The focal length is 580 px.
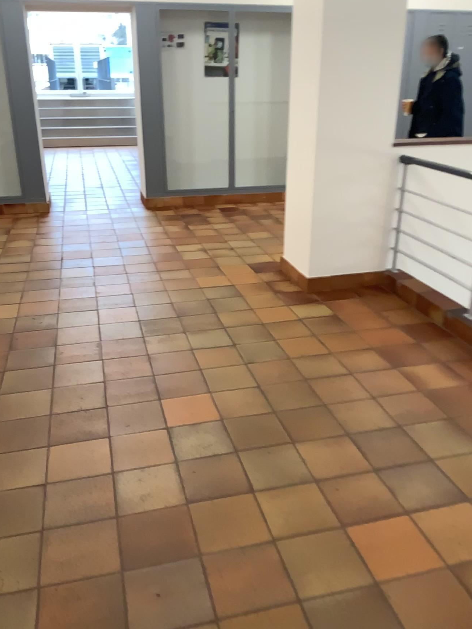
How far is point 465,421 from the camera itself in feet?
8.64

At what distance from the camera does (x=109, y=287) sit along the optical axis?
4219mm

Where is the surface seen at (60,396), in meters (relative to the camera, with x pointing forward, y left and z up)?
(2.82, 0.86, -0.40)

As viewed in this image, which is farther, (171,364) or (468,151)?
(468,151)

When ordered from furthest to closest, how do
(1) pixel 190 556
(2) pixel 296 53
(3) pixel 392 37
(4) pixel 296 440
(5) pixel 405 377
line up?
(2) pixel 296 53 → (3) pixel 392 37 → (5) pixel 405 377 → (4) pixel 296 440 → (1) pixel 190 556

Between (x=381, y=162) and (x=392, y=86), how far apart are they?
1.62ft

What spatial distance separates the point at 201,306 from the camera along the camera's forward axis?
3.89m

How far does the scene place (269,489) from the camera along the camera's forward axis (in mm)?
2215

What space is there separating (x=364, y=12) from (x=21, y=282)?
3019 millimetres

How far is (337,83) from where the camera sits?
3671mm

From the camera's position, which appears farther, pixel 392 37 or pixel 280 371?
pixel 392 37

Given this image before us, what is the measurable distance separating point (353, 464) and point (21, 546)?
1.27 meters

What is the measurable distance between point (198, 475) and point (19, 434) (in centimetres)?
84

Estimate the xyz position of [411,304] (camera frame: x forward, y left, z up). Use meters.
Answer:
(3.89, -1.18, 0.07)

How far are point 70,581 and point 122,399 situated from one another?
1.08m

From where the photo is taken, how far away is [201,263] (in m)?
4.72

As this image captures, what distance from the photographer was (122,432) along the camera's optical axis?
2556 millimetres

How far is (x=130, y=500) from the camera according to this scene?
7.08 feet

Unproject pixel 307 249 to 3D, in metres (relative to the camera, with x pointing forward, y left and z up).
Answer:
(4.13, -0.51, 0.47)

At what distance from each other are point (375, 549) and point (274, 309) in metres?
2.09

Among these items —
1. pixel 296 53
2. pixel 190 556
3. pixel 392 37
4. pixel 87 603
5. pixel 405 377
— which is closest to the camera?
pixel 87 603

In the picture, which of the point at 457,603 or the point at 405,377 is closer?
the point at 457,603

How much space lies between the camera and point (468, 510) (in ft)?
6.89
